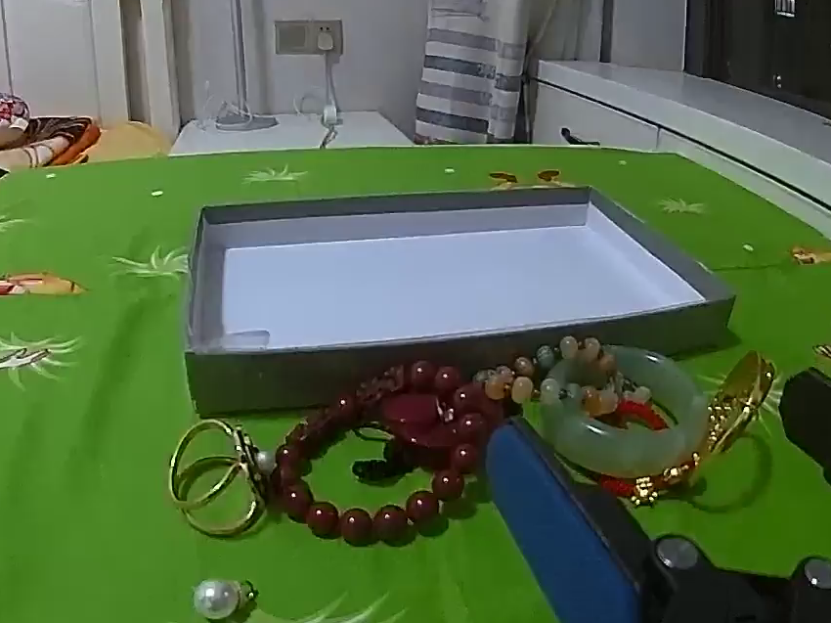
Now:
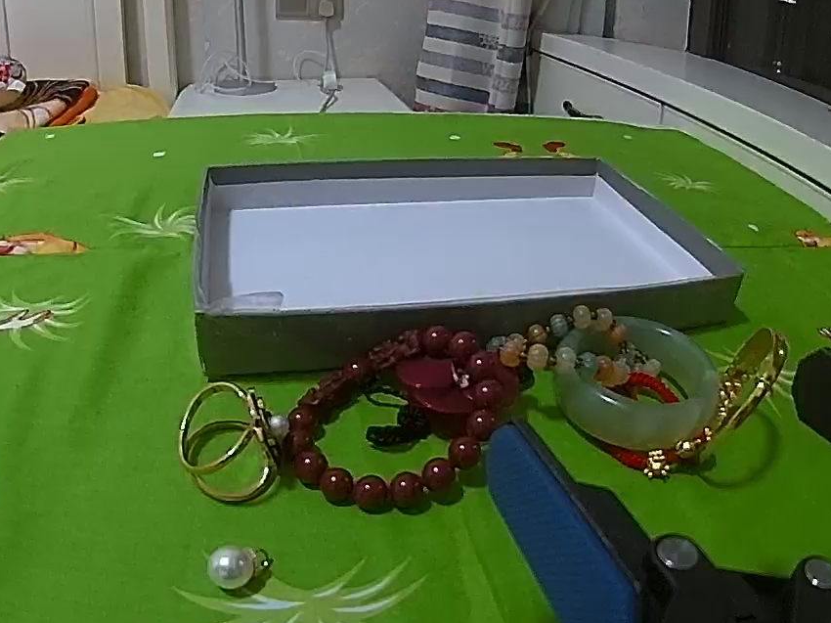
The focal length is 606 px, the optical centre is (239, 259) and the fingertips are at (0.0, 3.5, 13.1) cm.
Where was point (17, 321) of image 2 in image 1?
[15, 359]
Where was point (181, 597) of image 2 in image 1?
out of view
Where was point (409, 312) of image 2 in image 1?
[395, 348]
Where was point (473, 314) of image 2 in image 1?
[459, 348]
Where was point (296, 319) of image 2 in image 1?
[285, 357]
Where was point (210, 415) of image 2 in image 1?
[200, 452]
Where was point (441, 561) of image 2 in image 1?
[422, 593]
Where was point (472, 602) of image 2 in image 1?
out of view
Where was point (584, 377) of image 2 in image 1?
[569, 407]
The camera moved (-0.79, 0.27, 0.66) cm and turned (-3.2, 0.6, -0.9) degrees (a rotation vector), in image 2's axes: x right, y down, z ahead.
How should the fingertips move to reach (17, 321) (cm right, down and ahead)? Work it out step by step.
In image 1: (15, 359)
Lens distortion: small
Corrected for the turn = (15, 359) rotated by (3.2, -0.6, 0.9) degrees = (8, 321)
Disparity in x = 8 − 17 = -9 px, too small to triangulate
Estimated depth ≈ 29.4 cm
Right of the camera ≈ -11.4 cm
Down from the camera ≈ 3.1 cm
From the fingertips = (right, down, depth) − fingertips = (-11.4, 3.1, 29.4) − (0.0, 3.5, 13.1) = (-11.4, -0.4, 16.3) cm
Between the fingers? no
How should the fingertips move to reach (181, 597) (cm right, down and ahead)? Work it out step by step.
In image 1: out of view, so can't triangulate
Estimated depth ≈ 16.2 cm
Right of the camera ≈ -1.8 cm
Down from the camera ≈ 10.2 cm
From the fingertips = (right, down, depth) − fingertips = (-1.8, 10.2, 16.2) − (0.0, 3.5, 13.1) = (-1.8, 6.7, 3.1) cm
Between the fingers? no
